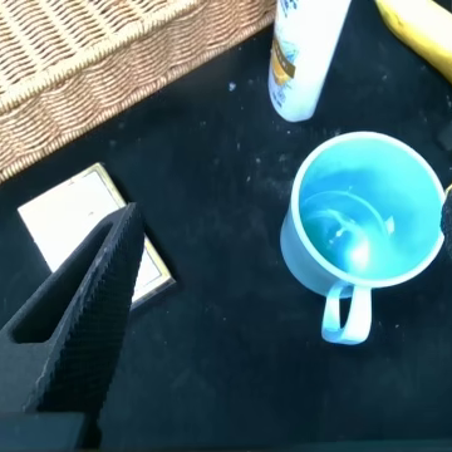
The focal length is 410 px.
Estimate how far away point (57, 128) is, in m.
0.282
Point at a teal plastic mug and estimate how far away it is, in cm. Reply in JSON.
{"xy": [360, 227], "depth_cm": 27.7}
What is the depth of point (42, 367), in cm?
6.5
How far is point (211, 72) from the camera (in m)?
0.323
